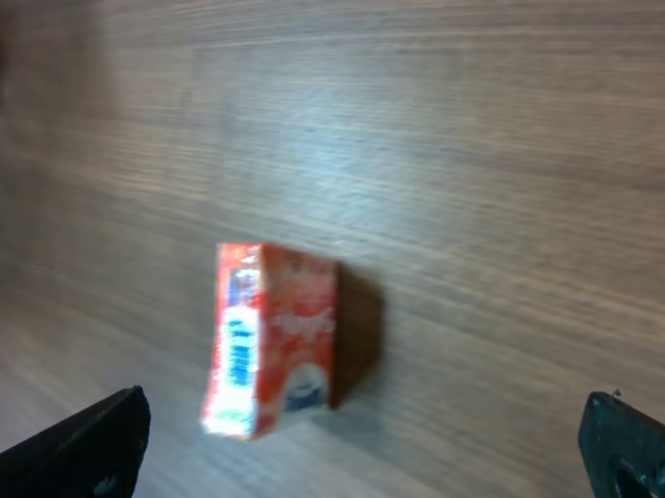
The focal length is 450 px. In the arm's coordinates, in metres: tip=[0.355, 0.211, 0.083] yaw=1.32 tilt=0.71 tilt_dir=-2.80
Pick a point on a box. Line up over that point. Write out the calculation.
Box: pixel (275, 291)
Where the gripper would land: (468, 366)
Error right in the picture: about -0.062 m
Error up in the picture: about 0.029 m
Picture right, in the arm's axes = (cos(yaw), sin(yaw)) = (cos(1.32), sin(1.32)) = (0.248, 0.969)
Picture up, in the arm's axes = (-sin(yaw), cos(yaw)) = (-0.969, 0.248)
Move = error right * picture right + error up * picture up = -0.062 * (0.248, 0.969) + 0.029 * (-0.969, 0.248) = (-0.043, -0.053) m
New position = tip + move = (0.355, 0.211) + (-0.043, -0.053) = (0.312, 0.158) m
Distance to move = sqrt((-0.043)^2 + (-0.053)^2) = 0.068 m
Lined up already (within 0.02 m)? 0.068 >= 0.02, so no
